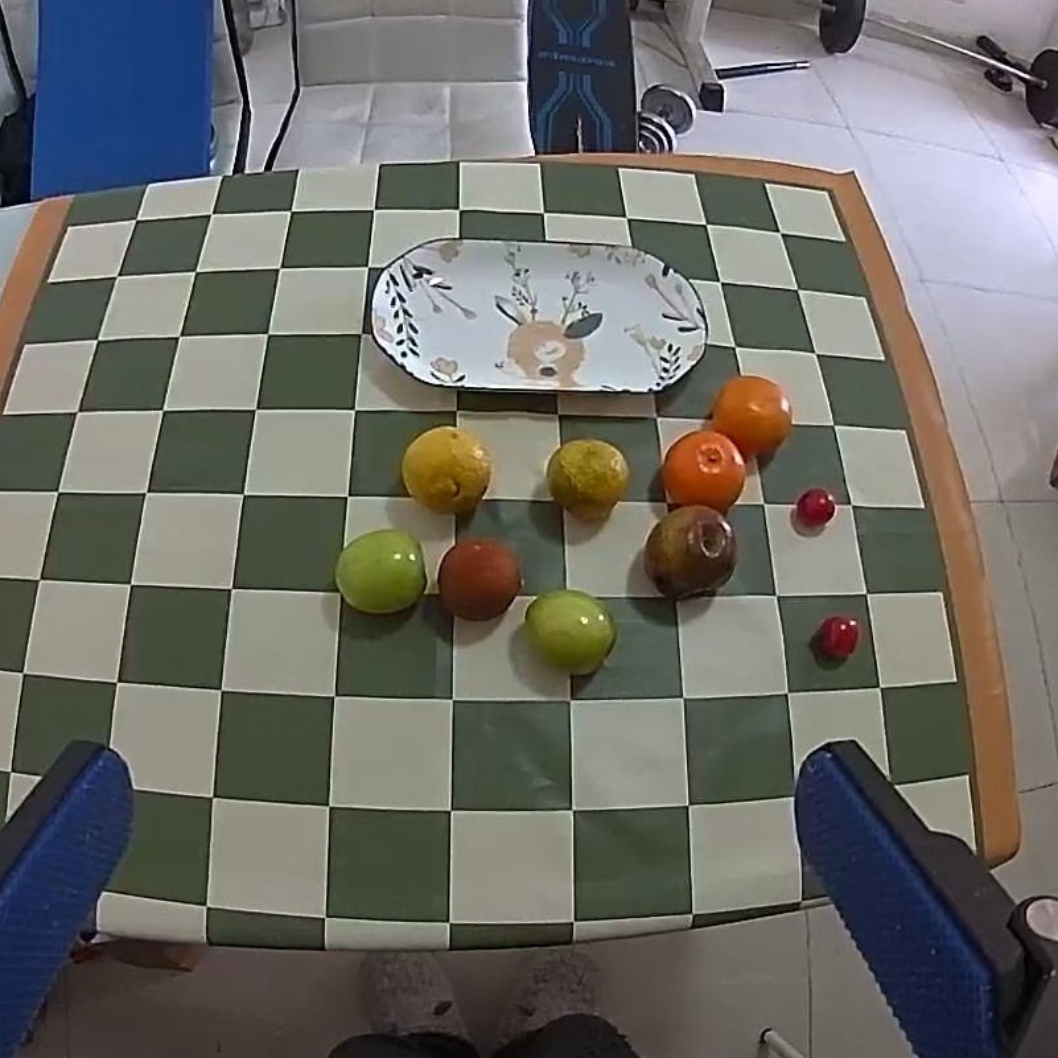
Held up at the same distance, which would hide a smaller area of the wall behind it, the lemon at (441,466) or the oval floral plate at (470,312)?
The lemon.
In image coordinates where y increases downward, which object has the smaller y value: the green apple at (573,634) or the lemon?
The lemon.
